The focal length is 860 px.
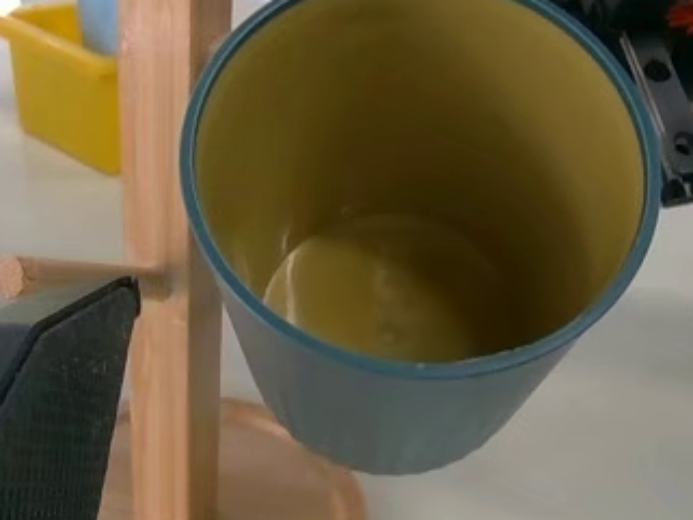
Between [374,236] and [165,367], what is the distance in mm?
75

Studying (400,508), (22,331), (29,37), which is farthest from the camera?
(29,37)

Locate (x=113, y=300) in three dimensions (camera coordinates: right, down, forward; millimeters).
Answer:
(-26, 5, 97)

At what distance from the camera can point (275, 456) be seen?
12.40 inches

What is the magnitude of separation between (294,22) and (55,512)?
0.10 m

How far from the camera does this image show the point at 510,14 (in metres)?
0.15

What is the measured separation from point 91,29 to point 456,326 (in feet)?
1.22

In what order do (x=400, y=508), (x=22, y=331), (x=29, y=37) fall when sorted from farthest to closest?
(x=29, y=37) > (x=400, y=508) > (x=22, y=331)

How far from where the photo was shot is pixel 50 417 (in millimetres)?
77

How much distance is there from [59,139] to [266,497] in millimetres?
337

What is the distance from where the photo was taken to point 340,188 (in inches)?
7.98

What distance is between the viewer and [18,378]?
0.07 metres

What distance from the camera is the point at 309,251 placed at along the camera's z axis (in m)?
0.21

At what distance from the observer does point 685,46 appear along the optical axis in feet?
0.72

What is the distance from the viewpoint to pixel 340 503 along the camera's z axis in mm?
299

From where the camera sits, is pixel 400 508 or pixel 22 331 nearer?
pixel 22 331

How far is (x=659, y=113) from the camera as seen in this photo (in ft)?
0.66

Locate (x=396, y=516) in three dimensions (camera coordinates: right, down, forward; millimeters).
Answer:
(18, 94, 312)

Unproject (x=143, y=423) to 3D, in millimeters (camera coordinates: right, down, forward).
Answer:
(-60, 49, 256)

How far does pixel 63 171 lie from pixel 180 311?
332mm

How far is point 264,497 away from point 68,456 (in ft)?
0.74
